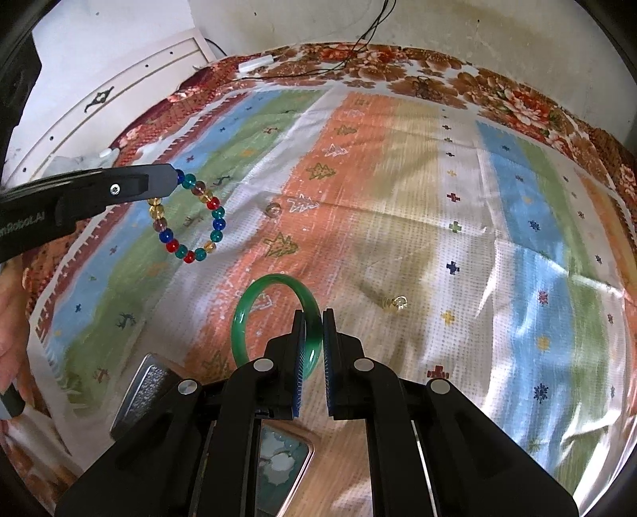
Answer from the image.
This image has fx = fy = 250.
> Tell me the distance from the viewpoint to the spot at <416, 162>. No need to be exact.
13in.
> the spot at <350, 83> or the spot at <120, 305> nearer to camera
The spot at <120, 305>.
> hey which is further back, the spot at <497, 412> or the spot at <397, 455>
The spot at <497, 412>.
> Report the depth value at the spot at <342, 286>. No need to be exact.
9in.
